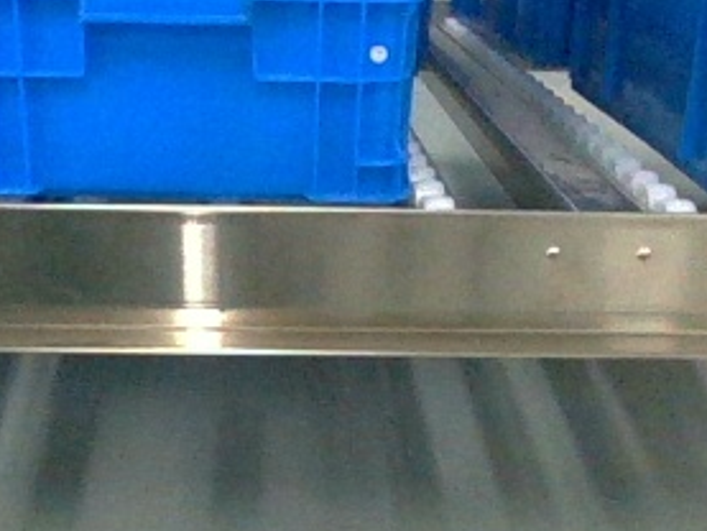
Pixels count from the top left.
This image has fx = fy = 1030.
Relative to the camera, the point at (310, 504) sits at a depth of 90.8 centimeters.
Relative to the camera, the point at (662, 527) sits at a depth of 92.0 centimeters.
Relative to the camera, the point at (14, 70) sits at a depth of 63.3 centimeters.
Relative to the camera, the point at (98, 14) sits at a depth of 60.5 centimeters.
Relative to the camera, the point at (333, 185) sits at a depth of 67.4 centimeters.
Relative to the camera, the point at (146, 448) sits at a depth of 95.2 centimeters.
